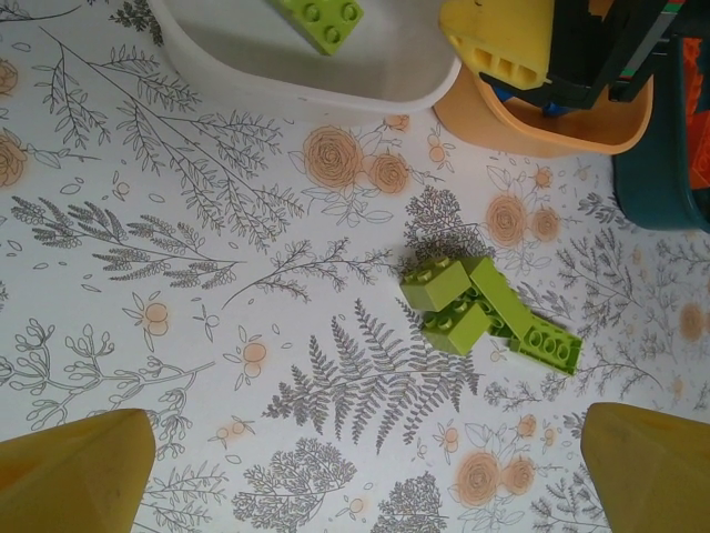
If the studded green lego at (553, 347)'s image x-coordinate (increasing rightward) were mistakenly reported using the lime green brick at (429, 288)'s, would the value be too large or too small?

too small

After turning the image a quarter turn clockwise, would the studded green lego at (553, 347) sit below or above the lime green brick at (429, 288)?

below

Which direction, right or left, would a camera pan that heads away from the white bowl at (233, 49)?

right

